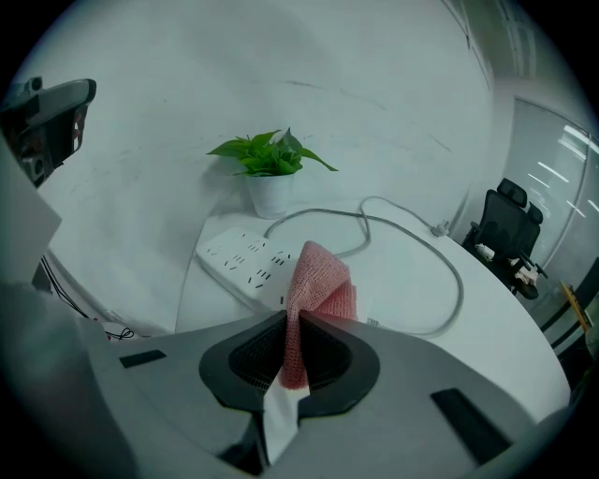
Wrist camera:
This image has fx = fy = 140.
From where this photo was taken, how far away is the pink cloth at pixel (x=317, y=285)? About 99mm from the camera.
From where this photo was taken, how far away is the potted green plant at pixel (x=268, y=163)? About 230mm from the camera.
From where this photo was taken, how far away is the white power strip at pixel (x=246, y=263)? About 165mm from the camera.
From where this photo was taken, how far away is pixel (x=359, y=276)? About 194mm from the camera.
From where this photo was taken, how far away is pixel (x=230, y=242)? About 197mm from the camera.
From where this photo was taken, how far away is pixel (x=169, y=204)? About 279mm from the camera.
